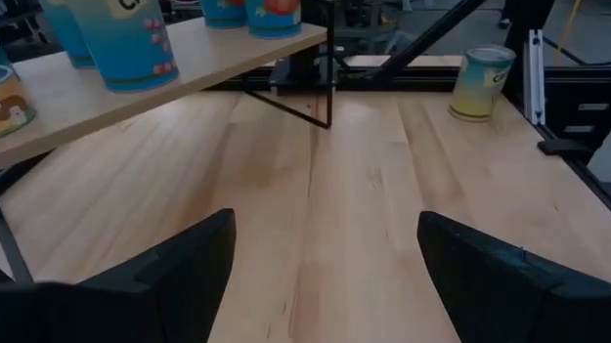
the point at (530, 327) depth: 62 mm.
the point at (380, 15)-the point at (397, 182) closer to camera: The point at (397, 182).
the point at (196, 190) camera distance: 393 mm.
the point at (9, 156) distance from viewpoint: 217 mm.
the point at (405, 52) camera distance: 546 mm.
